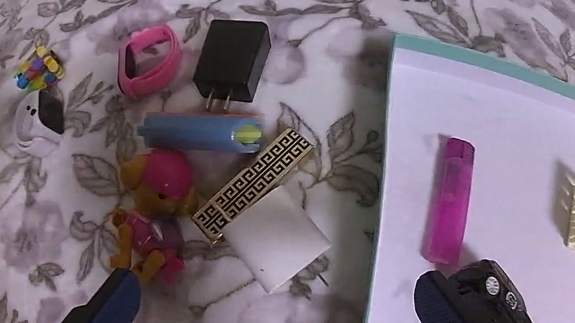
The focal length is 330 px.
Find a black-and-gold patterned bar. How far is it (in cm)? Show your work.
Location: (255, 185)
Opposite edges: (202, 232), (301, 135)
Span in pixels = sqrt((301 - 202)^2 + (232 - 135)^2) = 139 px
Real span ≈ 8.1 cm
Depth = focal length * real span / span in pixels = 330 * 8.1 / 139 = 19.2 cm
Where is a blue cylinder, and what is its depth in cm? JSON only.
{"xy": [202, 132], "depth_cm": 17.8}
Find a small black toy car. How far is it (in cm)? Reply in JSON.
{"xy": [497, 293], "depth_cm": 13.6}
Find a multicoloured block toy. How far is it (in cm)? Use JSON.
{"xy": [41, 70], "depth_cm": 22.4}
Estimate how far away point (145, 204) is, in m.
0.17
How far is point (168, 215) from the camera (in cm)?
18.5
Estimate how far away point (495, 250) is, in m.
0.17
